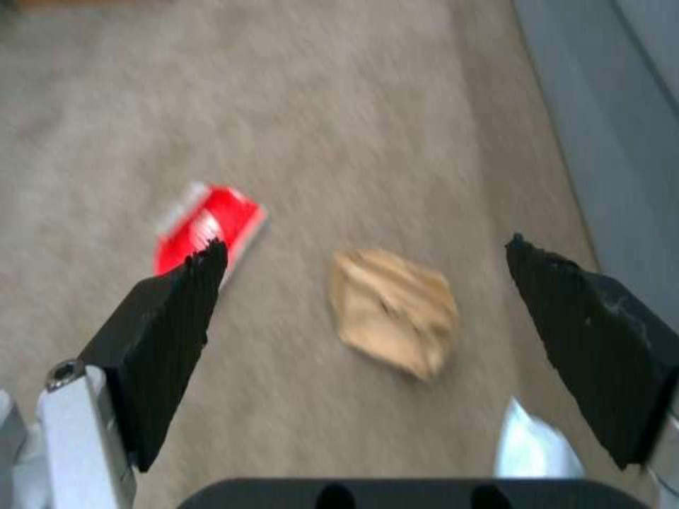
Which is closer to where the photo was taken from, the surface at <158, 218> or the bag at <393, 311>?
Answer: the bag at <393, 311>
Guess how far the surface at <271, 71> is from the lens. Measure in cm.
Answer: approximately 68.1 centimetres
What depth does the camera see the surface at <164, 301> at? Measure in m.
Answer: approximately 0.084 metres
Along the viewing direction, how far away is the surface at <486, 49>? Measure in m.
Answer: approximately 0.659 metres
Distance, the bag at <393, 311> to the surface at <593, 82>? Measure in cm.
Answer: approximately 34.8 centimetres
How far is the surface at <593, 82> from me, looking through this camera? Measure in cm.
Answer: approximately 44.3 centimetres
